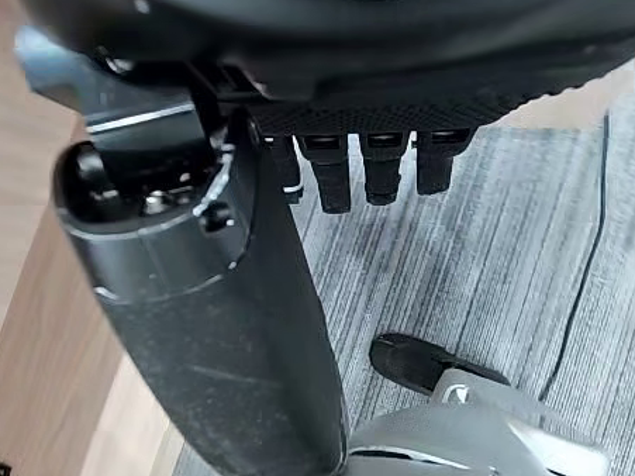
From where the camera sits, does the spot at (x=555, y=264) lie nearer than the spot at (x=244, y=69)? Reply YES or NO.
NO
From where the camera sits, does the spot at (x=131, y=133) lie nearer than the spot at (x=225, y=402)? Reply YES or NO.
YES
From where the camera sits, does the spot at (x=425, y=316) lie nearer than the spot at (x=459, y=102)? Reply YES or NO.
NO
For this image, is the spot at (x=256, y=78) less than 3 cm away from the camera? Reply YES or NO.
NO
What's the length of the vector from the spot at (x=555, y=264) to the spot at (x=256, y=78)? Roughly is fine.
59 cm
